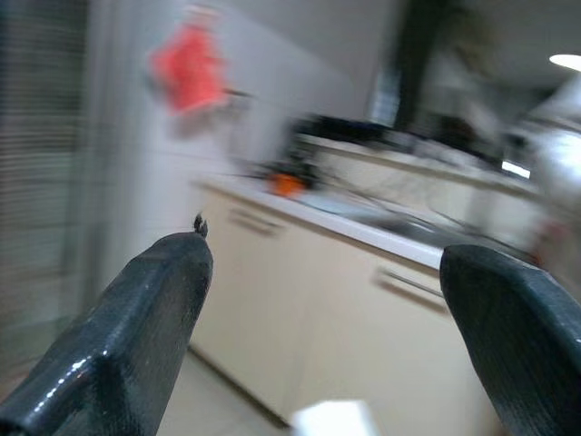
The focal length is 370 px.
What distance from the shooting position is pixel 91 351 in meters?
0.06

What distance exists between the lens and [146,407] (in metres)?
0.07

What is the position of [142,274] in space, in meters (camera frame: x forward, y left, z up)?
(0.070, 0.029, -0.011)

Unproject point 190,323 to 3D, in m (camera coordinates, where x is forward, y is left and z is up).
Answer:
(0.088, 0.025, -0.025)

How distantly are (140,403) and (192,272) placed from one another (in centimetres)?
2.9

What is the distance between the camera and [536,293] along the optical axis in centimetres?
6.7

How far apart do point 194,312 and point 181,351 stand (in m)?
0.01

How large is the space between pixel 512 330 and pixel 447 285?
0.03 meters

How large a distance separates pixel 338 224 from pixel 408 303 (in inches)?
9.95

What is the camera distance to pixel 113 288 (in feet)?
0.22

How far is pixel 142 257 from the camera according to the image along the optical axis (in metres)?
0.08

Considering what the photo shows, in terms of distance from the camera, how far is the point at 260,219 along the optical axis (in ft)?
3.49

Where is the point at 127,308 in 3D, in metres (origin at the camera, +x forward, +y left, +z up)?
(0.062, 0.028, -0.015)

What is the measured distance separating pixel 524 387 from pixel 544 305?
0.02 m

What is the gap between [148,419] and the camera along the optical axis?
0.07 m

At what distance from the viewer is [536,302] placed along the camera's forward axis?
6.6cm

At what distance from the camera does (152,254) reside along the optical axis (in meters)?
0.08
